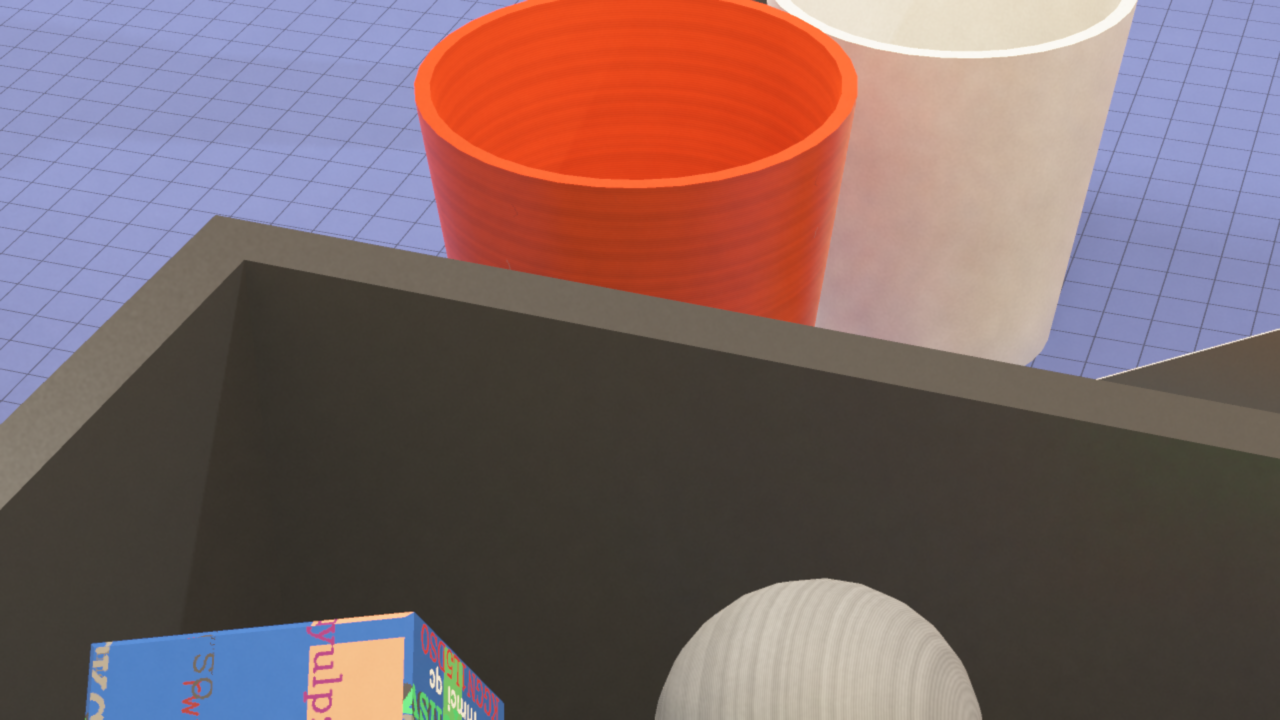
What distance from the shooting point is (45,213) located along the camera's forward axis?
2.123 ft

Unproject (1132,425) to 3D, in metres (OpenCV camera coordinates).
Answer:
(0.069, 0.009, 0.352)

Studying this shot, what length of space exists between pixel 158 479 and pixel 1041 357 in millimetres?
267

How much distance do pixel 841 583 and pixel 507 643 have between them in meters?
0.104

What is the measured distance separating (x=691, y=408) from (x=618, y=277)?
8.8 centimetres

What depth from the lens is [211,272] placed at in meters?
0.389

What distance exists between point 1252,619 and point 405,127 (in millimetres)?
373

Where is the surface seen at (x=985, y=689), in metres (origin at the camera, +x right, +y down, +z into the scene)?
(0.053, 0.050, 0.384)

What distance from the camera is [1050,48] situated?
520mm

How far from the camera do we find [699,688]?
0.315 meters

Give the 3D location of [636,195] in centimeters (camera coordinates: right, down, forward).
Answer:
(-0.1, -2.9, 44.8)

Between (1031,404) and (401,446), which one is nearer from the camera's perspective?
(1031,404)

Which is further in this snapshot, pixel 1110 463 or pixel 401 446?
pixel 401 446

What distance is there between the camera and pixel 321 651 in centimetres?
27.7

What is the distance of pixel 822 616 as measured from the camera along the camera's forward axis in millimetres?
315

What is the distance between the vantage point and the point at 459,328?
384mm

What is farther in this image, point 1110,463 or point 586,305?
point 586,305

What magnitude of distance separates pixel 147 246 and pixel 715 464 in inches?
11.42

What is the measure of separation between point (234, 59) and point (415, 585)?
33.9 cm

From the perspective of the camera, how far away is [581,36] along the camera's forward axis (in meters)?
0.518

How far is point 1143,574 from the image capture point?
0.363 metres
